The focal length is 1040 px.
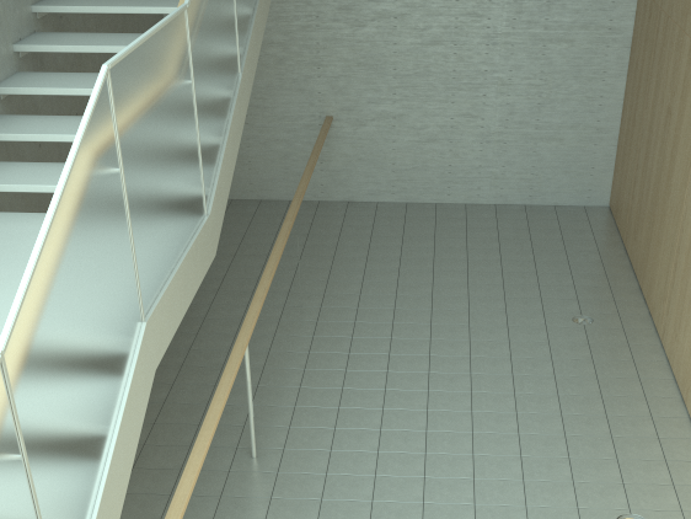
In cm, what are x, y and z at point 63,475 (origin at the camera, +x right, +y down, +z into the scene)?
(-100, 73, 371)

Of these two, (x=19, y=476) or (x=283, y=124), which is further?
(x=283, y=124)

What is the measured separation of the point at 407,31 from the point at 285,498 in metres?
6.56

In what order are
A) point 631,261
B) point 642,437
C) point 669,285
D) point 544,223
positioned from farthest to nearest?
1. point 544,223
2. point 631,261
3. point 669,285
4. point 642,437

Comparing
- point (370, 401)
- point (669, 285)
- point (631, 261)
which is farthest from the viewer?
point (631, 261)

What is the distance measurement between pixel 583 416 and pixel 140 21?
19.7 feet

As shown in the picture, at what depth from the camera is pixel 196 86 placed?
619 centimetres

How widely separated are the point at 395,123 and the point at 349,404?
16.5 feet

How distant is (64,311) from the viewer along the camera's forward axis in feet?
12.7

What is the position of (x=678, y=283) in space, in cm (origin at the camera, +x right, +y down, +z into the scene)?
(255, 17, 844)

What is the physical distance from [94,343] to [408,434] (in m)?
3.59

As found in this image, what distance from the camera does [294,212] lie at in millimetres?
9172

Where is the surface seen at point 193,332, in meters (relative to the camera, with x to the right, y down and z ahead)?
(-1.27, 0.59, 9.11)

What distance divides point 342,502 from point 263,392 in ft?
5.54

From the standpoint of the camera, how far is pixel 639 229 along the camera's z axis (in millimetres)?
10302

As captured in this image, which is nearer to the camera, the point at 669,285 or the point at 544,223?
the point at 669,285

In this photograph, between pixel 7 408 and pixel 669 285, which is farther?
pixel 669 285

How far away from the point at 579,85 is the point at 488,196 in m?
1.38

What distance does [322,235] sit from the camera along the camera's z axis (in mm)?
11449

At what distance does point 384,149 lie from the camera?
12.3 m

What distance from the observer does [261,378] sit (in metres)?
8.26

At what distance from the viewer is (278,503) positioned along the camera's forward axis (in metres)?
6.51

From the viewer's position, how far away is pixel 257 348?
8.79 meters
